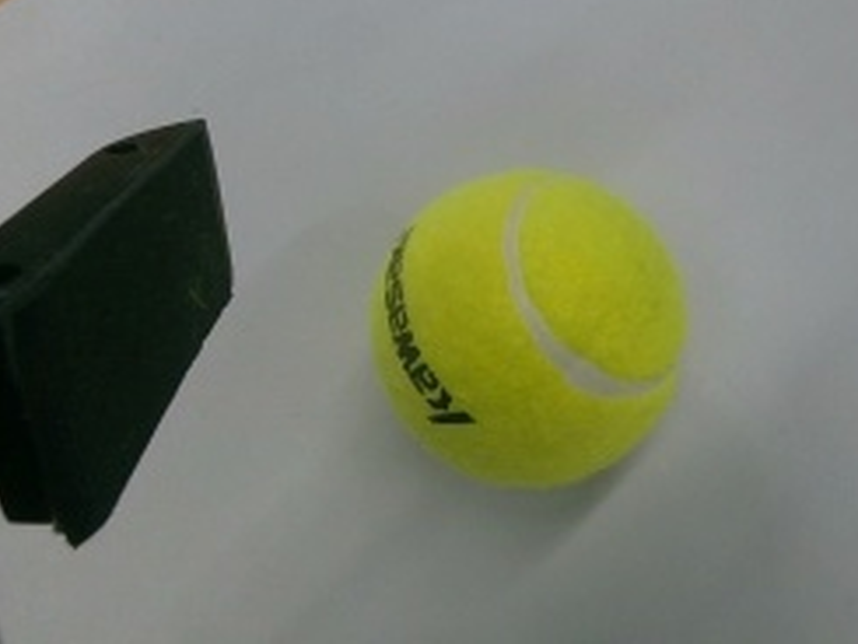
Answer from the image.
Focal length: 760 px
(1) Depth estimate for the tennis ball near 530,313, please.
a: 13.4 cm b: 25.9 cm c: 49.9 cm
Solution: a
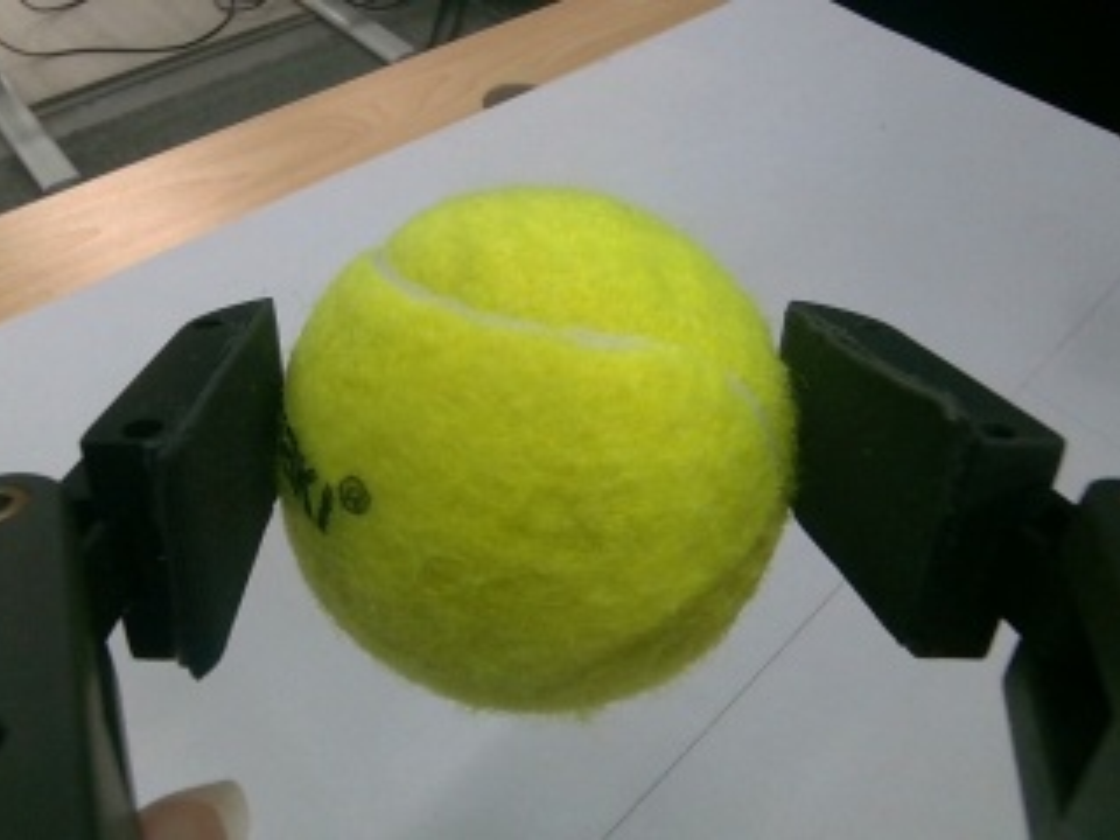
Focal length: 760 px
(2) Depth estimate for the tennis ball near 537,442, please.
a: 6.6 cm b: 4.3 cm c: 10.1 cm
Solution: a
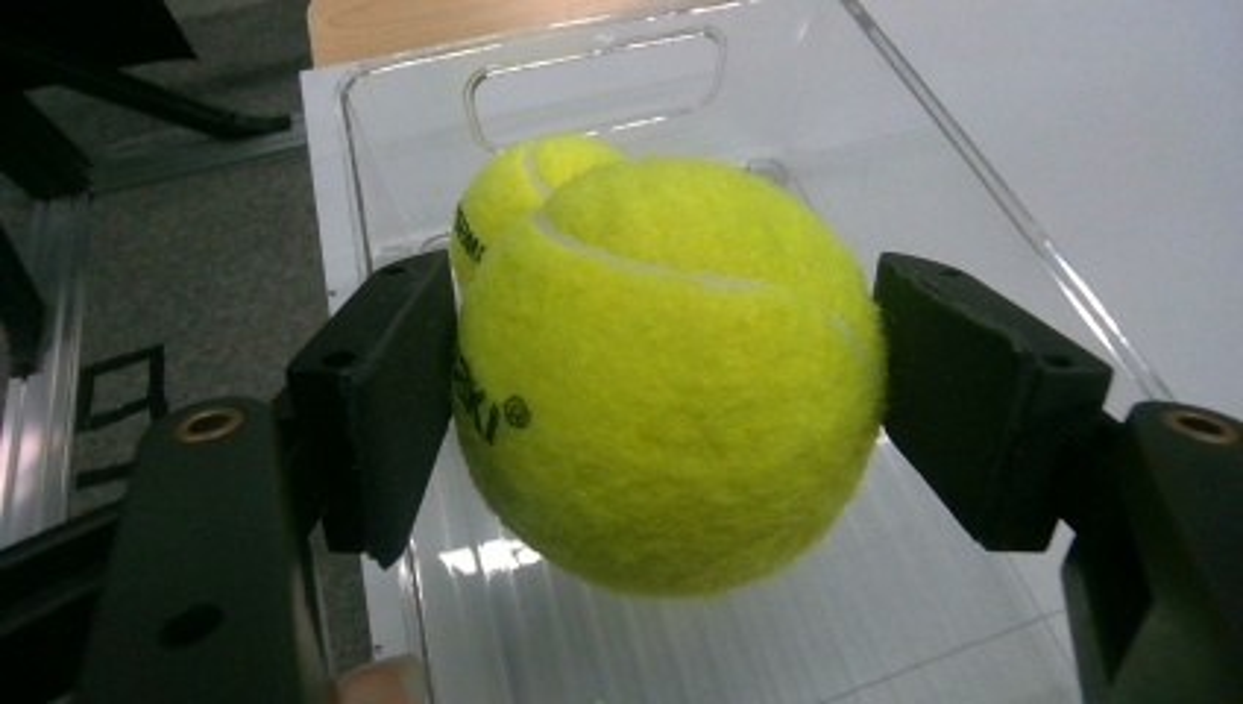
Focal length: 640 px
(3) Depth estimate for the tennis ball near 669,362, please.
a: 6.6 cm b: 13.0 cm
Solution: a
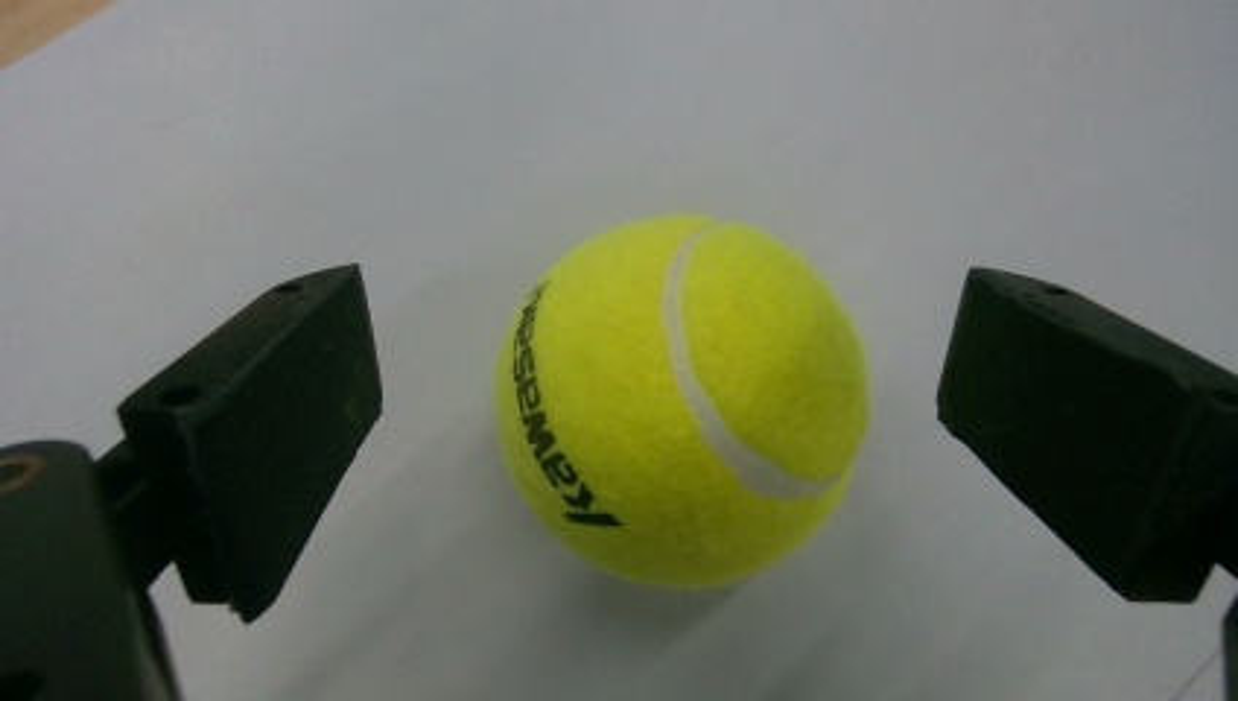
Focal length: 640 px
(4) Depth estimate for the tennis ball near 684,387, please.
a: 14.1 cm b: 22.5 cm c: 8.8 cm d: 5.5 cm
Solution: c
